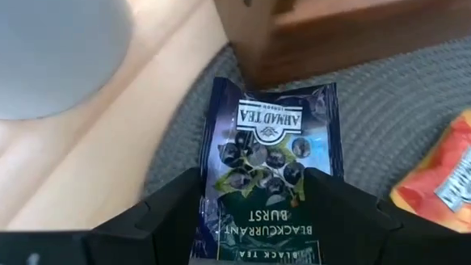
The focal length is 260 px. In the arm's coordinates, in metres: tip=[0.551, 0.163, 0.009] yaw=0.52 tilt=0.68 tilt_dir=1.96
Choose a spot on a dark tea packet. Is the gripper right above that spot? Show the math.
Dark tea packet: pixel (270, 170)
Spot straight below the gripper: (254, 181)
Error right in the image ≈ 0.006 m
Error up in the image ≈ 0.004 m
Image right, in the arm's axes = (cos(yaw), sin(yaw)) = (cos(0.52), sin(0.52)) = (0.868, 0.497)
Image up, in the arm's axes = (-sin(yaw), cos(yaw)) = (-0.497, 0.868)
Move = error right × image right + error up × image up = 0.006 × (0.868, 0.497) + 0.004 × (-0.497, 0.868) = (0.003, 0.006) m
New position = tip + move = (0.551, 0.163) + (0.003, 0.006) = (0.554, 0.169) m
Distance to move = √(0.003² + 0.006²) = 0.007 m
Lined up (within 0.02 m)? 0.007 < 0.02, so yes
